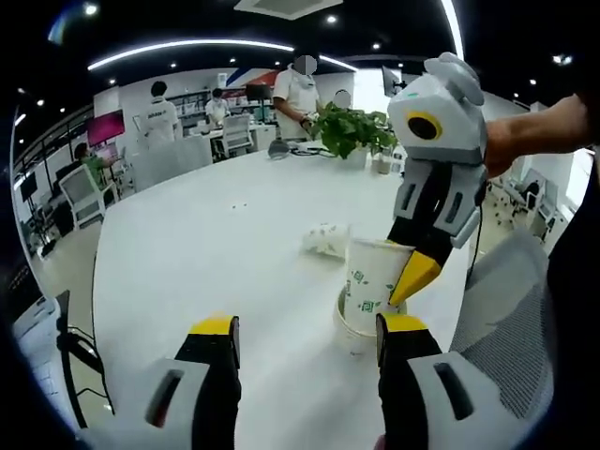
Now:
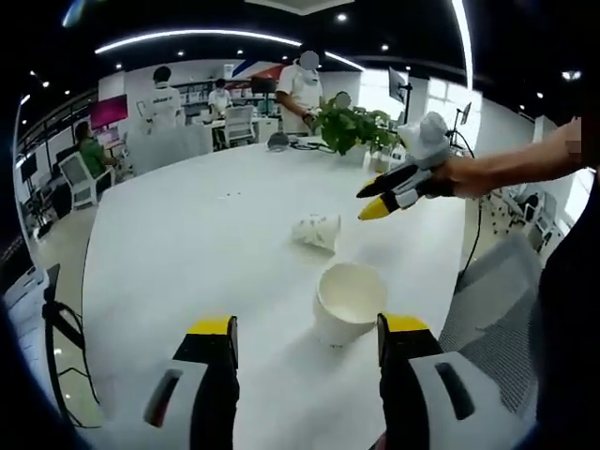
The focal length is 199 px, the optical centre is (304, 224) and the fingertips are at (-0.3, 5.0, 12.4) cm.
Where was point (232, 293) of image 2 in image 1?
[244, 306]
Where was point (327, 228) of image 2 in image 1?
[338, 236]
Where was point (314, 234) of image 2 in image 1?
[325, 244]
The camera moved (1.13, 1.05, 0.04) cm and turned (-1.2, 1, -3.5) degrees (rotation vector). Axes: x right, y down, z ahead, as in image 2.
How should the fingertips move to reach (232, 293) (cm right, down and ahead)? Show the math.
In image 1: (244, 306)
Lens distortion: small
Without the rotation = (244, 306) rotated by (1.2, -1, 3.5) degrees = (236, 298)
Shift in y = 298 - 293 = 5 px, too small to triangulate
Depth: about 28.2 cm
Right of the camera: about -11.1 cm
Down from the camera: about 10.8 cm
Offset = (right, down, depth) - fingertips = (-11.1, 10.8, 28.2) - (-0.3, 5.0, 12.4) = (-10.8, 5.8, 15.8) cm
If I closed now, would that point be between the fingertips? no
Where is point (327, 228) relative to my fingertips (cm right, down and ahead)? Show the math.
In image 1: (338, 236)
Lens distortion: small
Without the rotation = (338, 236) rotated by (1.2, -1, 3.5) degrees = (334, 234)
Shift in x = 334 - 327 = 7 px, too small to triangulate
Depth: about 34.9 cm
Right of the camera = (x - centre x) * depth / focal length = (327 - 304) * 34.9 / 199 = 4.0 cm
Down from the camera = (y - centre y) * depth / focal length = (228 - 224) * 34.9 / 199 = 0.7 cm
Offset = (right, down, depth) - fingertips = (4.0, 0.7, 34.9) - (-0.3, 5.0, 12.4) = (4.3, -4.3, 22.5) cm
If I closed now, would that point be between the fingertips? no
